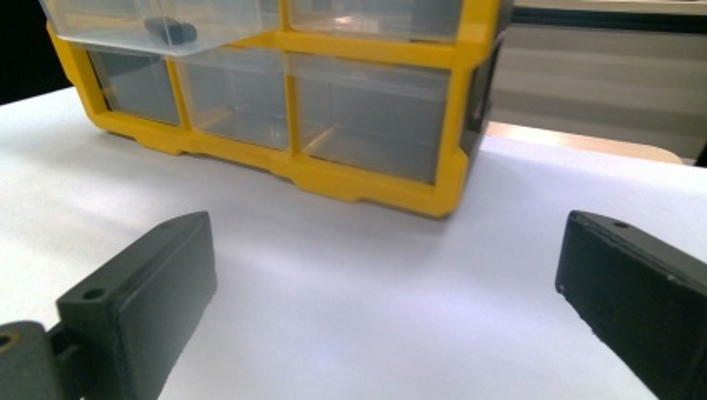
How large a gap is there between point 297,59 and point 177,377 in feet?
0.67

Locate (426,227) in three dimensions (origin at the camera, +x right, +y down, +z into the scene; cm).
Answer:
(5.2, 2.0, 25.7)

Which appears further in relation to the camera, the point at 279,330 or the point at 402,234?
the point at 402,234

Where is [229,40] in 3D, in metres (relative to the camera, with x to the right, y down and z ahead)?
(-0.077, -0.099, 0.226)

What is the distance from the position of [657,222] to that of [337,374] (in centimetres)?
25.5

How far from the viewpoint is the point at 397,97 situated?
0.24m

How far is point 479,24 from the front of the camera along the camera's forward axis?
19.2cm

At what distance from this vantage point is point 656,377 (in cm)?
6.7

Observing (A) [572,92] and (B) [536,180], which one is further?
(A) [572,92]

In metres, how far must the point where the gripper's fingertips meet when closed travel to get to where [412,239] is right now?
0.14

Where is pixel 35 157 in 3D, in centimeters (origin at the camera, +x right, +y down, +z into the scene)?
(-30.5, -4.1, 34.6)

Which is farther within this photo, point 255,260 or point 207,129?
point 207,129

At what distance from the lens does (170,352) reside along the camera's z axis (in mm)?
71

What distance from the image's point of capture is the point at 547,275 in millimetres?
218

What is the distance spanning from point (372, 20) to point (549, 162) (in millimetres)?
219

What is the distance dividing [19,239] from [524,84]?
133.5 cm

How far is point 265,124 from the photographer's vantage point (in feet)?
0.98

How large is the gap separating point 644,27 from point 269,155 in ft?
4.05

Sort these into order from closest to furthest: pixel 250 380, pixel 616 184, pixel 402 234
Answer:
pixel 250 380 → pixel 402 234 → pixel 616 184

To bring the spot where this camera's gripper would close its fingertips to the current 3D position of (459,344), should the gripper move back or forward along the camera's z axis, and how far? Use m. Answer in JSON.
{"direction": "forward", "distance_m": 0.067}

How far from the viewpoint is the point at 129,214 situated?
270mm

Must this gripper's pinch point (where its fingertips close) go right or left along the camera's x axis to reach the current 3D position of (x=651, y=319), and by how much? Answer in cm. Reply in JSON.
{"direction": "right", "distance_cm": 4.7}

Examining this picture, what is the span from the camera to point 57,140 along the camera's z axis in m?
0.38

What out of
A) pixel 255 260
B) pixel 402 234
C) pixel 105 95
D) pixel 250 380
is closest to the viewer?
pixel 250 380

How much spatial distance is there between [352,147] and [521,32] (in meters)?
1.15

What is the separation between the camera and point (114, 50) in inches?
12.91

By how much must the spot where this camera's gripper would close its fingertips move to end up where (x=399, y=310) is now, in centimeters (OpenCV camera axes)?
(1.6, 5.4, 8.5)
